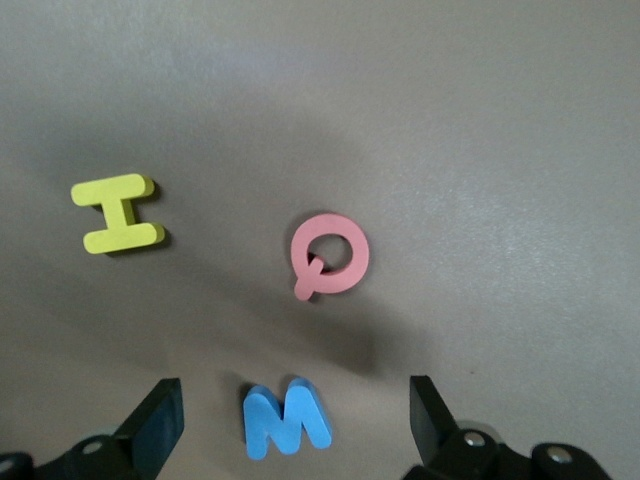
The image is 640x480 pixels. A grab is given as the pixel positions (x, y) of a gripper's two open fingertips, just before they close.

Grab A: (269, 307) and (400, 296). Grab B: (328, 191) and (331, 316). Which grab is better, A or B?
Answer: B

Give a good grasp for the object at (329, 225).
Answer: [[267, 251], [393, 259]]

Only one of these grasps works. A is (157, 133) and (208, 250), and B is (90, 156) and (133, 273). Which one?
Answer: B

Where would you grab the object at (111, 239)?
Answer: [[109, 152], [137, 272]]

